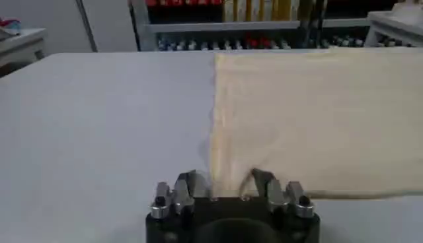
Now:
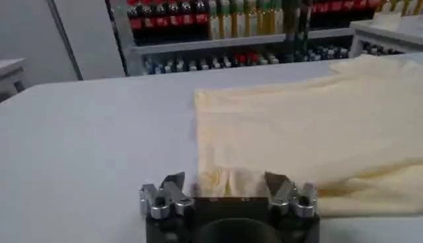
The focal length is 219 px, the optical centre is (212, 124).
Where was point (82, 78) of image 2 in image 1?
[97, 51]
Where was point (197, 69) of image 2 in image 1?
[209, 50]
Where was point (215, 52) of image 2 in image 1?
[227, 35]
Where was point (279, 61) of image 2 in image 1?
[291, 48]
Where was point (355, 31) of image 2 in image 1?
[371, 22]
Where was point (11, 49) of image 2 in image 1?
[31, 19]
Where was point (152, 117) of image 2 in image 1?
[157, 88]
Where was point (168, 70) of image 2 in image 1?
[180, 50]
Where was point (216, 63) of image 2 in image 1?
[227, 46]
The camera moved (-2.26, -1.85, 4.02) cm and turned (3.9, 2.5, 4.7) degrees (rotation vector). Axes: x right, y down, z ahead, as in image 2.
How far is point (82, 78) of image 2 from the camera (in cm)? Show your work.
Match in image 1: (97, 51)
Lens distortion: small
Without the rotation = (97, 51) rotated by (-3.9, -2.5, -4.7) degrees = (82, 76)
Parallax in y = 76 - 78 = -2 px, too small to triangulate
Depth by eye ≈ 185.0 cm
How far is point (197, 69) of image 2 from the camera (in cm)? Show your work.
Match in image 1: (209, 50)
Lens distortion: small
Without the rotation = (209, 50) rotated by (-3.9, -2.5, -4.7) degrees = (194, 67)
Parallax in x = 194 - 197 = -3 px, too small to triangulate
Depth by eye ≈ 134.5 cm
